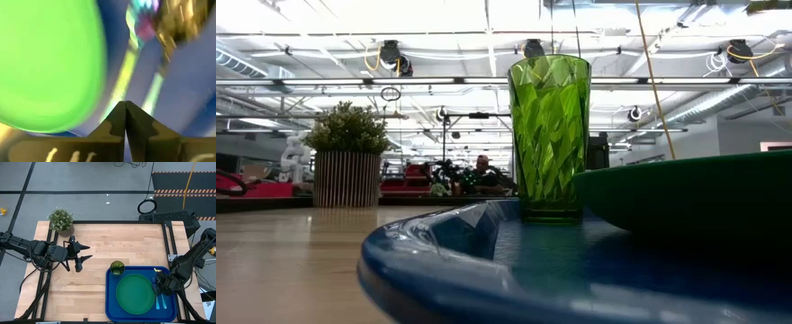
Work out how far the point at (190, 115) is from the camera's viewpoint. About 166 mm.
As seen in the photo, which lies farther from the camera: the spoon seen at (176, 22) or the point at (36, 30)? The point at (36, 30).
What's the depth of the point at (33, 106) in this frame? About 196 mm.
How far from the spoon seen at (176, 22) is the point at (36, 30)? About 133 mm.
Tell me how far into the scene the fork seen at (122, 81) sits, measured from the camera. About 168 mm.
which is deeper the point at (189, 87) or the point at (105, 12) The point at (189, 87).
Tell me the distance between the camera and the point at (178, 144). About 36 mm.
